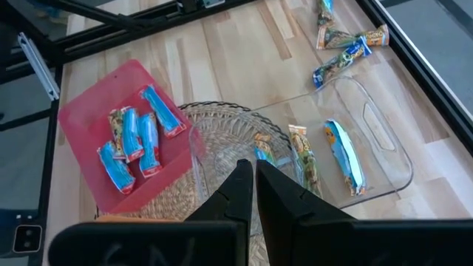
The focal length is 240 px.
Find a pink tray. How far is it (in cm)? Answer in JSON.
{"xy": [114, 93], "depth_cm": 50.4}
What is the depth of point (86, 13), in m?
0.517
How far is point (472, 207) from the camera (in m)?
0.338
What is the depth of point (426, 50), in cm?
141.2
